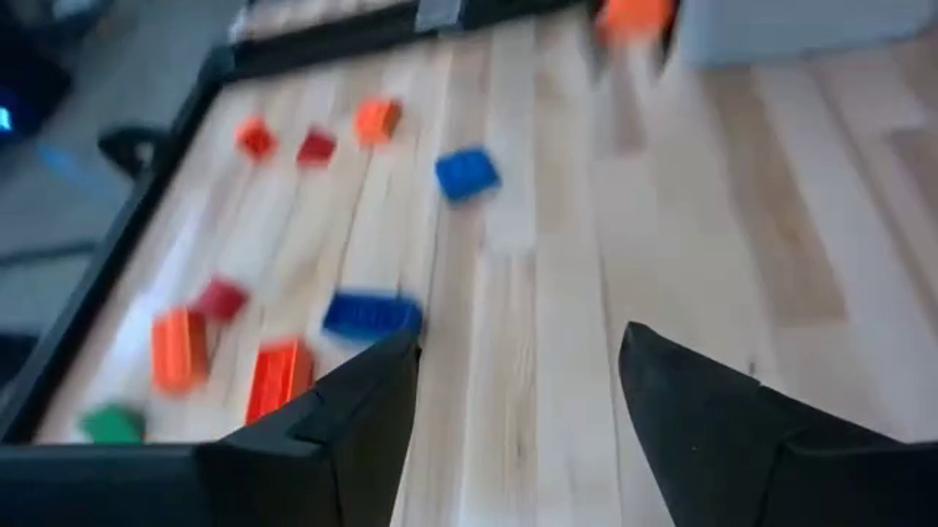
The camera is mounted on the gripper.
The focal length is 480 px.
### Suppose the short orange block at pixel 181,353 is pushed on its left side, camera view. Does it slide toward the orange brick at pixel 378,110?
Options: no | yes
yes

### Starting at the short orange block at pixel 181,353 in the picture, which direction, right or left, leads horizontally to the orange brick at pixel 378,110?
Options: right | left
right

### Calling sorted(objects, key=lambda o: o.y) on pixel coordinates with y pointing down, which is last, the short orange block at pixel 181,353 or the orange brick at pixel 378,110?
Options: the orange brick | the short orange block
the short orange block

